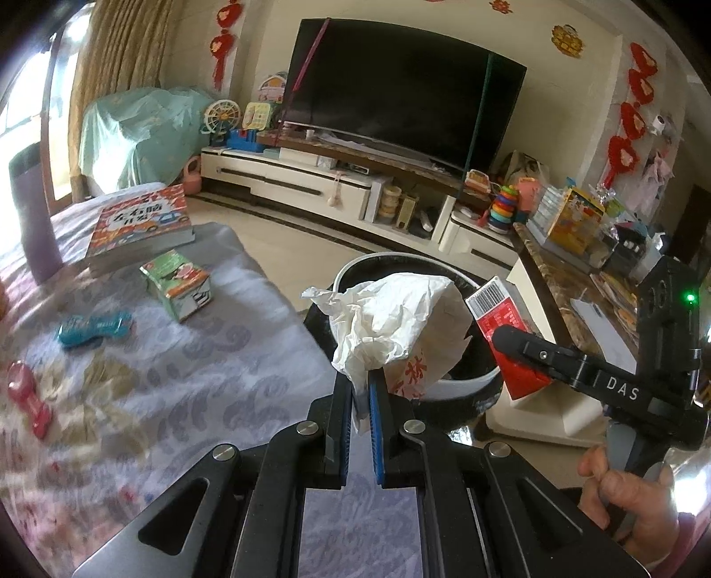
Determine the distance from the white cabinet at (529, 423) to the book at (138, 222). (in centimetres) 93.4 cm
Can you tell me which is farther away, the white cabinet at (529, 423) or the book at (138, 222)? the white cabinet
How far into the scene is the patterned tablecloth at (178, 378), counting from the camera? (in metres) 0.168 m
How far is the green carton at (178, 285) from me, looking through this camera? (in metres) 0.201 m
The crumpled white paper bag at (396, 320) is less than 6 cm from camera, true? nope
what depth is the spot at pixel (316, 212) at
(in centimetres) 124.5 cm
